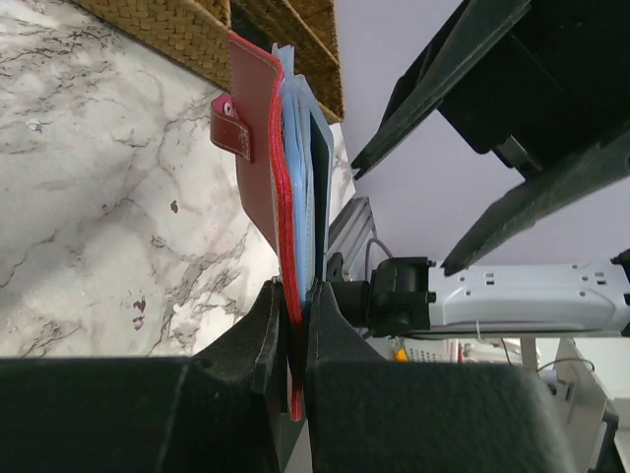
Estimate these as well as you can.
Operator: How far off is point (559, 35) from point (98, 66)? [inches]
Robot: 10.1 in
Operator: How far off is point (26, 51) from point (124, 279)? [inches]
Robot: 5.4 in
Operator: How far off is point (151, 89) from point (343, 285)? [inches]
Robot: 12.6 in
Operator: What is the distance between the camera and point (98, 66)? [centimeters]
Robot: 24.4 cm
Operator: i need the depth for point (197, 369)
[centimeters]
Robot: 3.9 cm
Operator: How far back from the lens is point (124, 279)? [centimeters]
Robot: 24.8 cm
